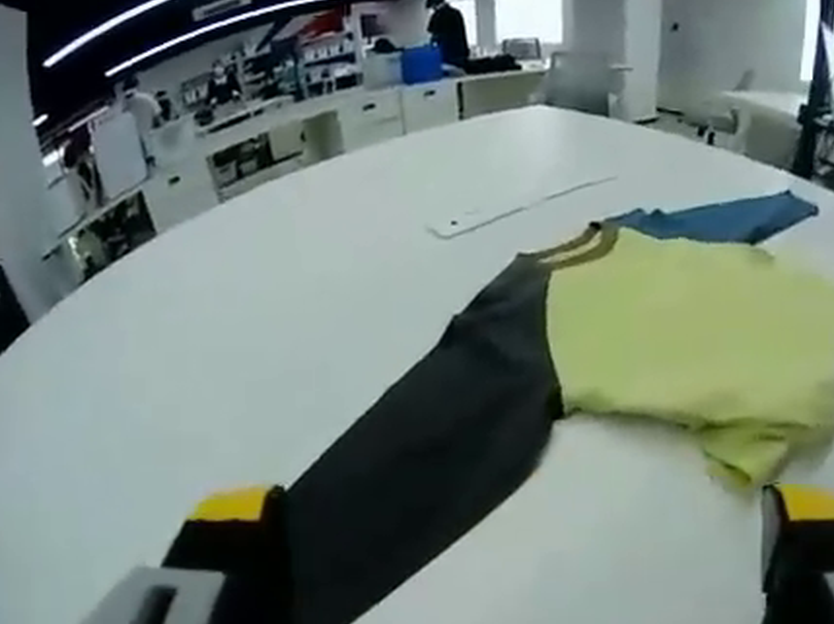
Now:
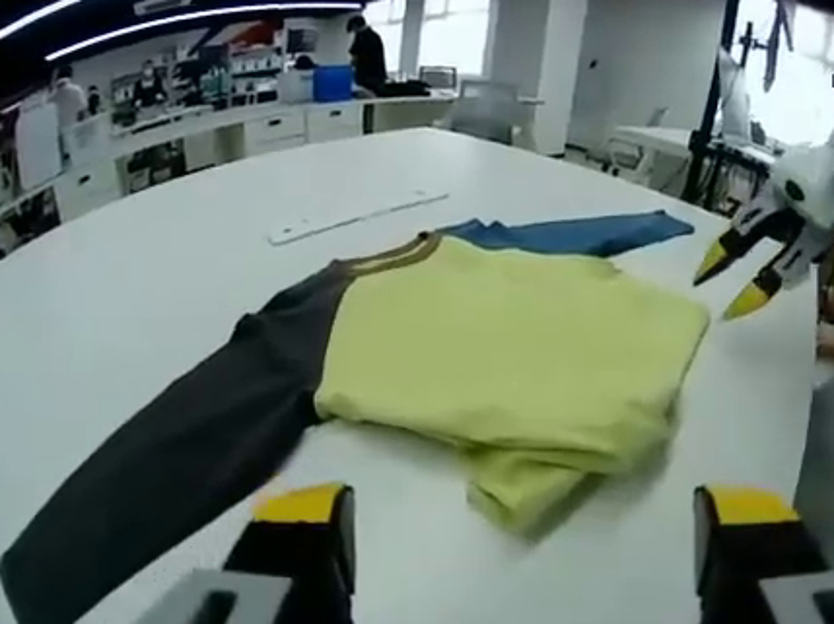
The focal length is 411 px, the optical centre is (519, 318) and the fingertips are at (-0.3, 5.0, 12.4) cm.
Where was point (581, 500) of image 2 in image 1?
[783, 465]
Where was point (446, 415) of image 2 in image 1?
[688, 400]
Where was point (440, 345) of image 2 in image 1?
[654, 336]
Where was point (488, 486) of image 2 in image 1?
[728, 459]
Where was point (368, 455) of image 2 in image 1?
[610, 442]
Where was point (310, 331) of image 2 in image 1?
[528, 329]
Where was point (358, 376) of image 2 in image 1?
[592, 369]
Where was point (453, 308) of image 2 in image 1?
[652, 300]
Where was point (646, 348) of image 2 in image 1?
[815, 331]
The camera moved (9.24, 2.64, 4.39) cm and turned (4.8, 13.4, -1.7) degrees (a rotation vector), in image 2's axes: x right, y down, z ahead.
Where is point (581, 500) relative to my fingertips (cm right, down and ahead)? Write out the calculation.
Match in image 1: (783, 465)
Lens distortion: too large to triangulate
Depth by eye ≈ 21.7 cm
Right of the camera ≈ 3.6 cm
Down from the camera ≈ 10.4 cm
From the fingertips = (right, down, depth) − fingertips = (3.6, 10.4, 21.7) − (-0.3, 5.0, 12.4) = (3.9, 5.4, 9.3) cm
Is that point where the fingertips would close? no
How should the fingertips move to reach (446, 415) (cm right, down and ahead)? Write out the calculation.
Match in image 1: (688, 400)
Lens distortion: too large to triangulate
Depth by eye ≈ 22.9 cm
Right of the camera ≈ -4.2 cm
Down from the camera ≈ 5.5 cm
From the fingertips = (right, down, depth) − fingertips = (-4.2, 5.5, 22.9) − (-0.3, 5.0, 12.4) = (-3.9, 0.5, 10.5) cm
Is that point where the fingertips would close? no
